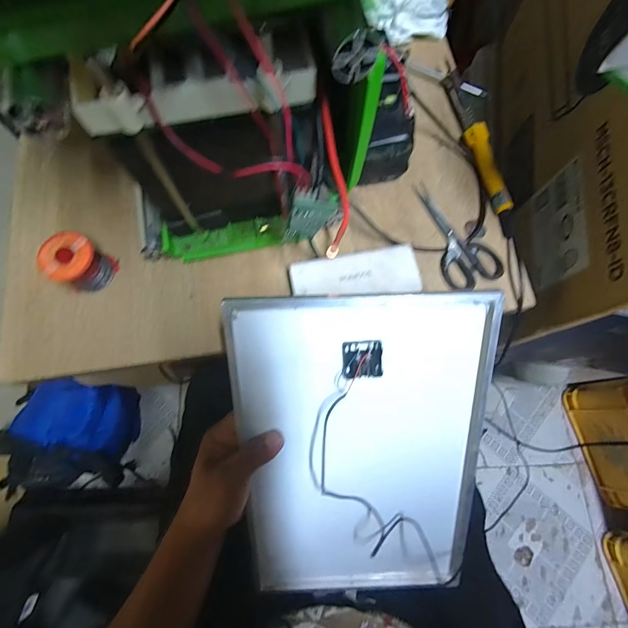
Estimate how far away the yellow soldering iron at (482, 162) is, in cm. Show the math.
Opposite edges: (449, 69), (512, 235)
True size across the view ≈ 22.4 cm
Apparent size = √((512 − 449)² + (235 − 69)²) = 178 px
Focal length ≈ 340 px
Distance = focal length × true size ÷ apparent size = 340 × 22.4 ÷ 178 = 42.8 cm
